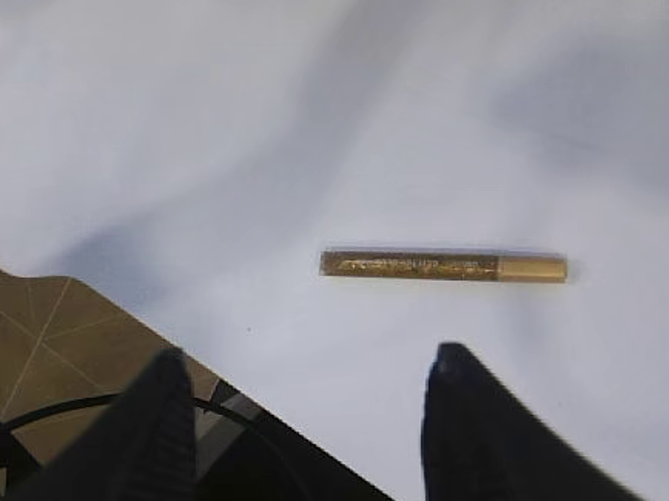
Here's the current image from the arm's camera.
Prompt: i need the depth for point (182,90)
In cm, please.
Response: Roughly 47.3 centimetres

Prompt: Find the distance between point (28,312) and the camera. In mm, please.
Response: Roughly 1484 millimetres

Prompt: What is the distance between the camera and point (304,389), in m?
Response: Roughly 0.435 metres

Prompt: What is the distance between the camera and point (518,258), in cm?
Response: Roughly 39.0 centimetres

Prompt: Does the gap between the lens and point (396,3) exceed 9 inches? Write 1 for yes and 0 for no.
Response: 1

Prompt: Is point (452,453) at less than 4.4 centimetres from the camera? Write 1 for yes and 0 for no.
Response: 0

